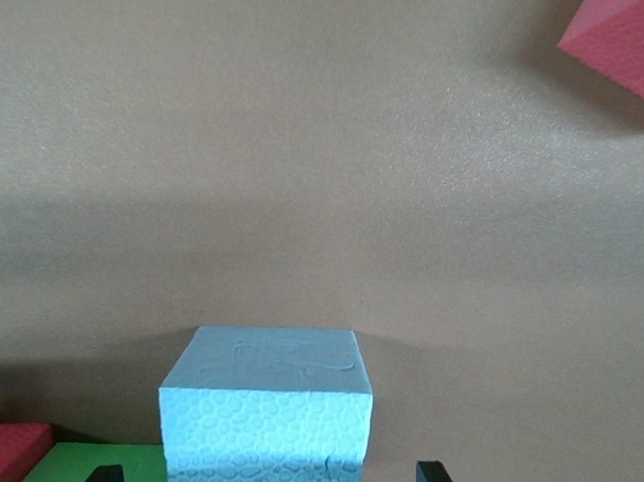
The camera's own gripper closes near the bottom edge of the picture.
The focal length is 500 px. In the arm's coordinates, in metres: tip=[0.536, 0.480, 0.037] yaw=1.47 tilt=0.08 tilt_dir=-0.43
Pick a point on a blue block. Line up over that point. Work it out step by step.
Blue block: at (266, 458)
Spot straight below the gripper: (271, 472)
Offset right in the picture ≈ 0.001 m
Offset up in the picture ≈ 0.018 m
Picture right, in the arm's axes = (cos(yaw), sin(yaw)) = (cos(1.47), sin(1.47)) = (0.101, 0.995)
Picture up, in the arm's axes = (-sin(yaw), cos(yaw)) = (-0.995, 0.101)
Move = offset right × picture right + offset up × picture up = 0.001 × (0.101, 0.995) + 0.018 × (-0.995, 0.101) = (-0.018, 0.003) m
New position = tip + move = (0.536, 0.480) + (-0.018, 0.003) = (0.518, 0.483) m
Length of the move = √((-0.018)² + 0.003²) = 0.018 m
Lined up already (within 0.02 m)? 0.018 < 0.02, so yes
